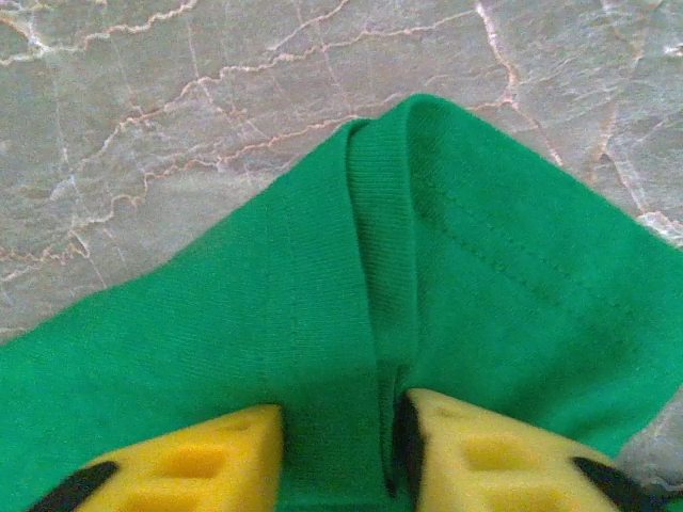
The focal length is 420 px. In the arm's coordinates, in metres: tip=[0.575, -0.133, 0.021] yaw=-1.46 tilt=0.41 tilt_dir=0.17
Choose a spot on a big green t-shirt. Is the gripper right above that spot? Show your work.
Big green t-shirt: at (321, 309)
Going straight down, the gripper lands at: (341, 412)
Gap right in the image ≈ -0.003 m
Gap up in the image ≈ 0.025 m
Image right, in the arm's axes = (cos(yaw), sin(yaw)) = (cos(-1.46), sin(-1.46)) = (0.111, -0.994)
Image up, in the arm's axes = (-sin(yaw), cos(yaw)) = (0.994, 0.111)
Move = gap right · image right + gap up · image up = -0.003 · (0.111, -0.994) + 0.025 · (0.994, 0.111) = (0.025, 0.006) m
Goal = tip + move = (0.575, -0.133) + (0.025, 0.006) = (0.600, -0.127) m
Length of the move = √(0.025² + 0.006²) = 0.026 m
Lined up (within 0.02 m)? 0.026 ≥ 0.02, so no
